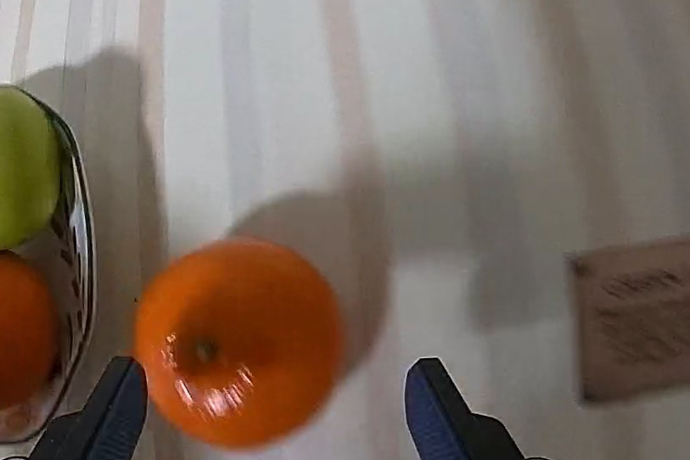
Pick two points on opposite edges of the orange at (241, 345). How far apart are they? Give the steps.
Physical span ~ 5.7 cm
Edges: (207, 246), (274, 439)
Apparent span = sqrt((274 - 207)**2 + (439 - 246)**2) = 204 px
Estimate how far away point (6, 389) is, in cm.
16.8
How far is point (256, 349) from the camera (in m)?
0.13
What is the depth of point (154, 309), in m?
0.15
